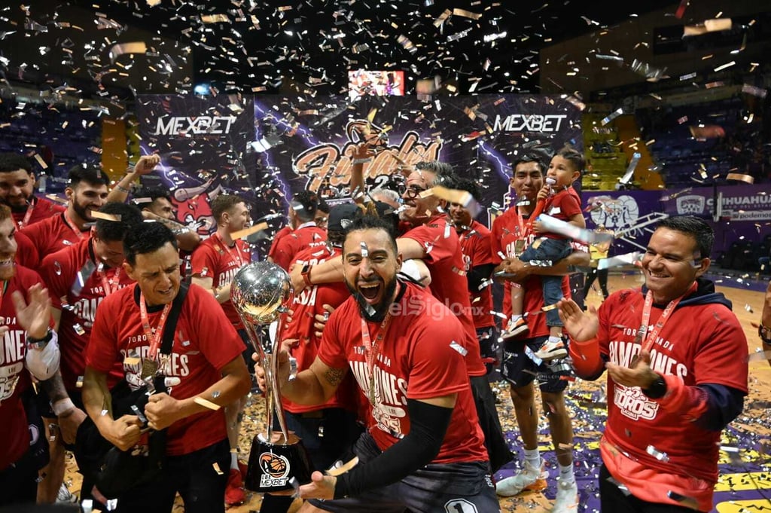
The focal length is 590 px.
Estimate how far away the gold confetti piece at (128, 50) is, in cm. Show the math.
Edge pixels: (108, 54), (146, 45)
Actual size ≈ 38.1 cm
Size in the image = sqrt((146 - 108)^2 + (54 - 45)^2) = 39 px
Depth = focal length * actual size / size in the image = 590 * 38.1 / 39 = 576.4 cm
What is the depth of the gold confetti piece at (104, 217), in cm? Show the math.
Edge pixels: (91, 214), (121, 218)
Actual size ≈ 18.3 cm
Size in the image = sqrt((121 - 91)^2 + (218 - 214)^2) = 30 px
Depth = focal length * actual size / size in the image = 590 * 18.3 / 30 = 359.9 cm
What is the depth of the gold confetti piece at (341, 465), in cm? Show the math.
Edge pixels: (325, 473), (358, 459)
Actual size ≈ 15.2 cm
Size in the image = sqrt((358 - 325)^2 + (473 - 459)^2) = 36 px
Depth = focal length * actual size / size in the image = 590 * 15.2 / 36 = 249.1 cm
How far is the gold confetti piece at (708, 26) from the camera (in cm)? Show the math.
Edge pixels: (683, 31), (732, 22)
Actual size ≈ 35.1 cm
Size in the image = sqrt((732 - 683)^2 + (31 - 22)^2) = 50 px
Depth = focal length * actual size / size in the image = 590 * 35.1 / 50 = 414.2 cm
